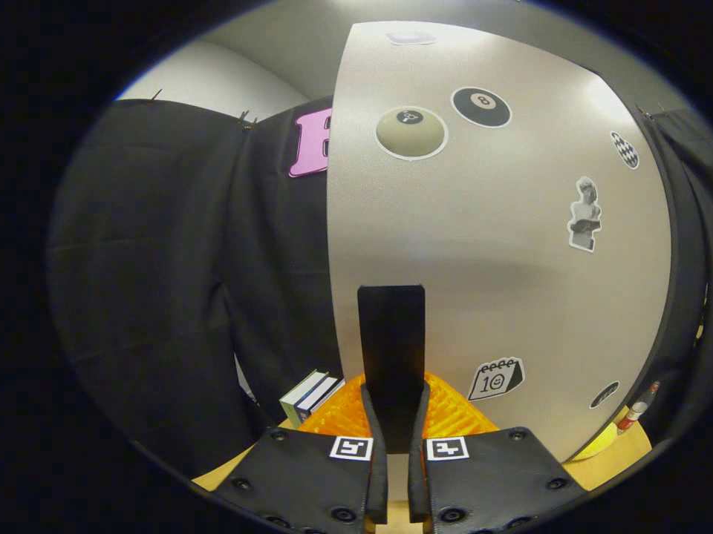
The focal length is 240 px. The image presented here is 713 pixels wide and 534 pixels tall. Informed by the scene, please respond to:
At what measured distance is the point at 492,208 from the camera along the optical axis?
0.132 m

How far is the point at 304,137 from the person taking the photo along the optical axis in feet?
2.500

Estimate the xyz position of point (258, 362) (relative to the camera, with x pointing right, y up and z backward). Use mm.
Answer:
(-397, -408, -823)

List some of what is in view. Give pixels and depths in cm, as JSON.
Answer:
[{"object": "cabinet door", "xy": [500, 245], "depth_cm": 13.3}]

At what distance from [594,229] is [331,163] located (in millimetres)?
203

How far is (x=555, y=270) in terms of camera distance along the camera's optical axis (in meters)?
0.126

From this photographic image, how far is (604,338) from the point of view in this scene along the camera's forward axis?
0.387ft

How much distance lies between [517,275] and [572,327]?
0.078m

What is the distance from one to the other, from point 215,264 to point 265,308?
29.5cm

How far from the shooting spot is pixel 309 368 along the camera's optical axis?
739mm

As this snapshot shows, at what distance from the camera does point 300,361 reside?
75.2 cm

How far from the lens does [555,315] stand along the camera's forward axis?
0.421 feet

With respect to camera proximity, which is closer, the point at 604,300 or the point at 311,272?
the point at 604,300

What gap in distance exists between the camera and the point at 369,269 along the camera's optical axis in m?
0.146

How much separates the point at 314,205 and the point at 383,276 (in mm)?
642

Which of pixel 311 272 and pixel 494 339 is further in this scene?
pixel 311 272

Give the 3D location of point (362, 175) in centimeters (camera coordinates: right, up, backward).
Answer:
(0.1, 6.6, -14.4)
